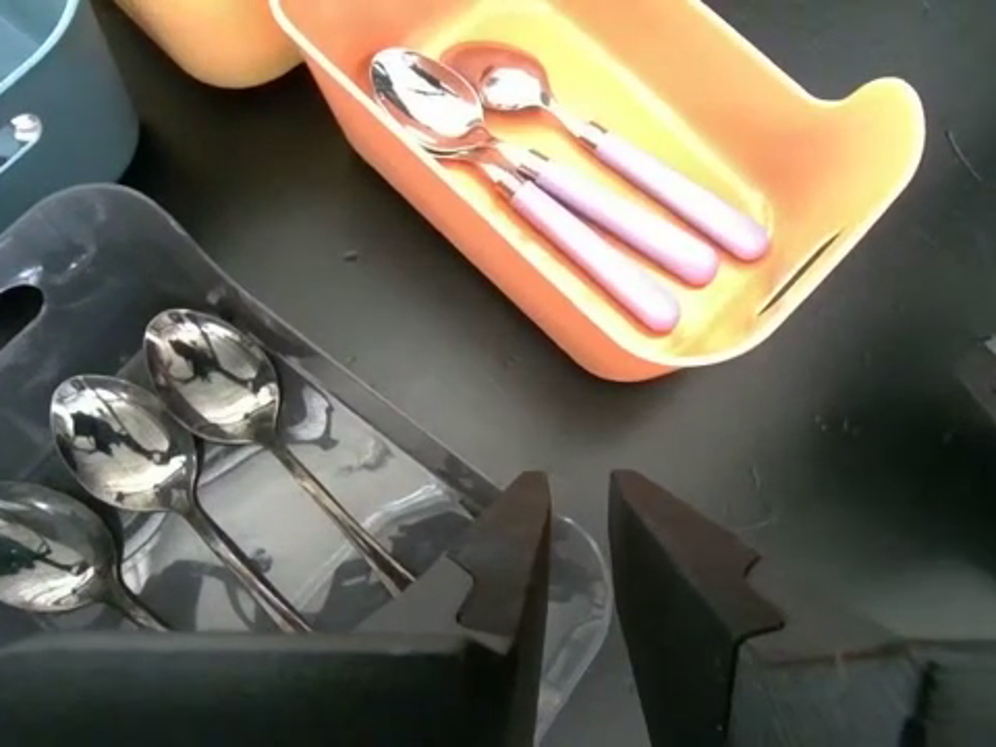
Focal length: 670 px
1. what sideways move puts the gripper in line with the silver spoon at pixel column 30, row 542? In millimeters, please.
left 169 millimeters
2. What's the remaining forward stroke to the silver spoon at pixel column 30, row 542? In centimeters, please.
9.0 centimeters
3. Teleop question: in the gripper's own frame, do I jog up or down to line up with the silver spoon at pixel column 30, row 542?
down
